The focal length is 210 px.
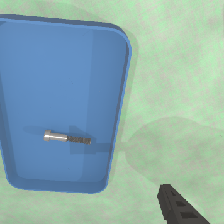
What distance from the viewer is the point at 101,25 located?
6.71 inches

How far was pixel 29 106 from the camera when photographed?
0.717ft

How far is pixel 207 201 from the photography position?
0.334m

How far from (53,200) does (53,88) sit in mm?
191

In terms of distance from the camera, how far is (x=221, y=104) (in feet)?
0.781

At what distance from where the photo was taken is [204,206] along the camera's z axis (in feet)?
1.114

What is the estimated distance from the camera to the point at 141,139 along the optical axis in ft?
0.847

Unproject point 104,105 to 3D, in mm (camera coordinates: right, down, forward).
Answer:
(-8, -7, 224)

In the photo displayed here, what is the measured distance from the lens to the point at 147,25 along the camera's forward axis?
0.187 meters

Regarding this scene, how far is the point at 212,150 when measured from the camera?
0.275 meters

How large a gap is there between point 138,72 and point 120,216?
246mm

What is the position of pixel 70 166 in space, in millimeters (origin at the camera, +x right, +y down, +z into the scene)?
(-55, 70, 271)

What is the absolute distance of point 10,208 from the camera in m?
0.319

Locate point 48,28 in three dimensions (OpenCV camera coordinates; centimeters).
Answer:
(-5.4, -7.2, 17.8)
